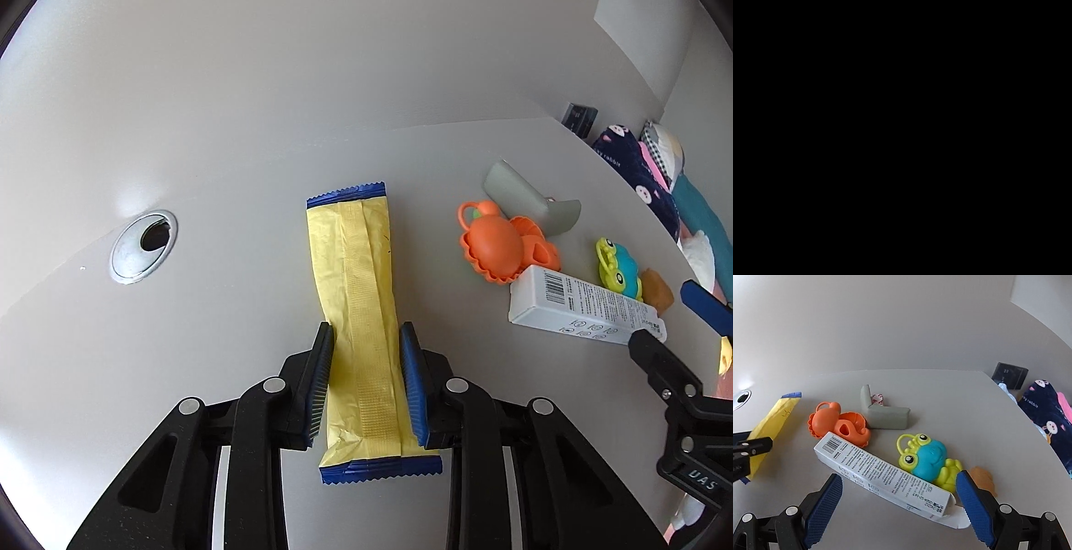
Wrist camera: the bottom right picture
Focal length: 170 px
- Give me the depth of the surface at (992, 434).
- around 0.247 metres
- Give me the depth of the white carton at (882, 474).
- around 0.147 metres
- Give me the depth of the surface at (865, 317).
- around 0.265 metres
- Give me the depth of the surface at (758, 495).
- around 0.122 metres
